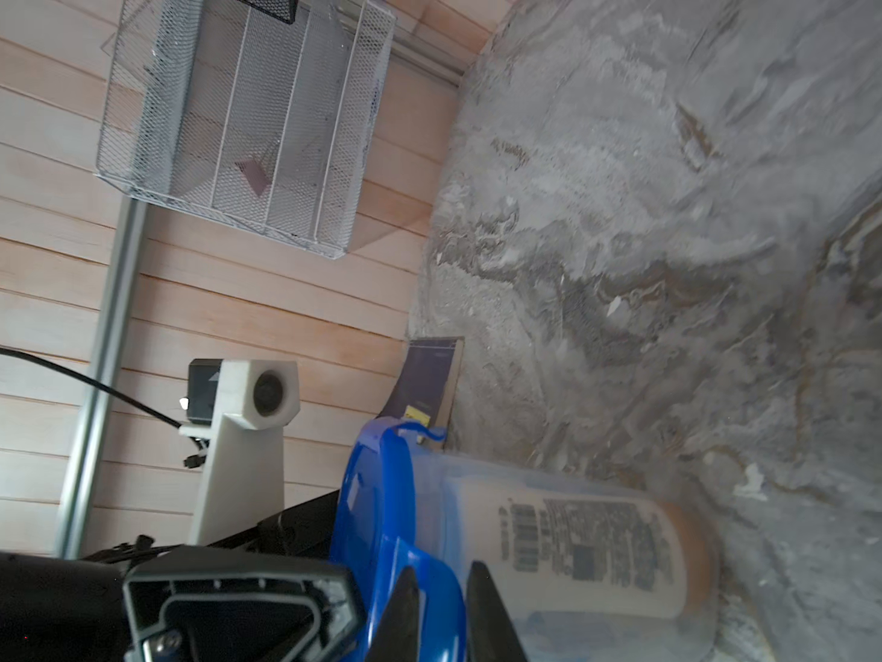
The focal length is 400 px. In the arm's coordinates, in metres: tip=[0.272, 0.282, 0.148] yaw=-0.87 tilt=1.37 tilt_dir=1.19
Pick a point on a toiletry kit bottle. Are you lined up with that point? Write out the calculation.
Toiletry kit bottle: pixel (580, 544)
Spot straight below the gripper: (799, 609)
Offset right in the image ≈ -0.018 m
Offset up in the image ≈ 0.015 m
Image right, in the arm's axes = (cos(yaw), sin(yaw)) = (cos(-0.87), sin(-0.87)) = (0.645, -0.764)
Image up, in the arm's axes = (-sin(yaw), cos(yaw)) = (0.764, 0.645)
Move = offset right × image right + offset up × image up = -0.018 × (0.645, -0.764) + 0.015 × (0.764, 0.645) = (0.000, 0.023) m
Goal = tip + move = (0.272, 0.282) + (0.000, 0.023) = (0.272, 0.305) m
Length of the move = √(0.000² + 0.023²) = 0.023 m
Lined up (within 0.02 m)? 0.023 ≥ 0.02, so no
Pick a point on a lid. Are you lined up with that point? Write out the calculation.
Lid: pixel (442, 621)
Spot straight below the gripper: (799, 609)
Offset right in the image ≈ -0.007 m
Offset up in the image ≈ -0.007 m
Image right, in the arm's axes = (cos(yaw), sin(yaw)) = (cos(-0.87), sin(-0.87)) = (0.645, -0.764)
Image up, in the arm's axes = (-sin(yaw), cos(yaw)) = (0.764, 0.645)
Move = offset right × image right + offset up × image up = -0.007 × (0.645, -0.764) + (-0.007) × (0.764, 0.645) = (-0.010, 0.001) m
Goal = tip + move = (0.272, 0.282) + (-0.010, 0.001) = (0.262, 0.283) m
Length of the move = √((-0.010)² + 0.001²) = 0.010 m
Lined up (within 0.02 m)? 0.010 < 0.02, so yes
